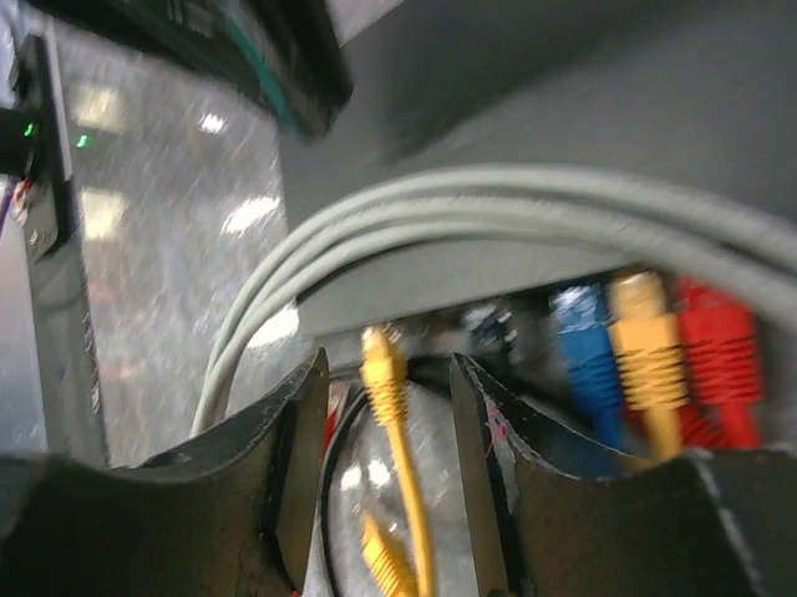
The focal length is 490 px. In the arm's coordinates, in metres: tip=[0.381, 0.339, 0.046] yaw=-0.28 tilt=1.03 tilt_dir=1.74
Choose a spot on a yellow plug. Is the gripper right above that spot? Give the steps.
Yellow plug: at (382, 355)
Where the gripper would land: (440, 358)
Gap right in the picture ≈ -0.013 m
Gap up in the picture ≈ 0.002 m
Picture right, in the arm's axes = (cos(yaw), sin(yaw)) = (cos(-0.28), sin(-0.28)) = (0.961, -0.276)
Picture up, in the arm's axes = (-sin(yaw), cos(yaw)) = (0.276, 0.961)
Move = gap right × picture right + gap up × picture up = -0.013 × (0.961, -0.276) + 0.002 × (0.276, 0.961) = (-0.012, 0.006) m
Target = tip + move = (0.381, 0.339) + (-0.012, 0.006) = (0.369, 0.345) m
Length of the move = √((-0.012)² + 0.006²) = 0.013 m
Lined up (within 0.02 m)? 0.013 < 0.02, so yes
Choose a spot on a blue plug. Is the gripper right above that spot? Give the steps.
Blue plug: at (579, 328)
Where the gripper would land: (440, 358)
Gap right in the picture ≈ 0.054 m
Gap up in the picture ≈ 0.012 m
Picture right, in the arm's axes = (cos(yaw), sin(yaw)) = (cos(-0.28), sin(-0.28)) = (0.961, -0.276)
Picture up, in the arm's axes = (-sin(yaw), cos(yaw)) = (0.276, 0.961)
Move = gap right × picture right + gap up × picture up = 0.054 × (0.961, -0.276) + 0.012 × (0.276, 0.961) = (0.055, -0.003) m
Target = tip + move = (0.381, 0.339) + (0.055, -0.003) = (0.436, 0.336) m
Length of the move = √(0.055² + (-0.003)²) = 0.055 m
Lined up (within 0.02 m)? 0.055 ≥ 0.02, so no
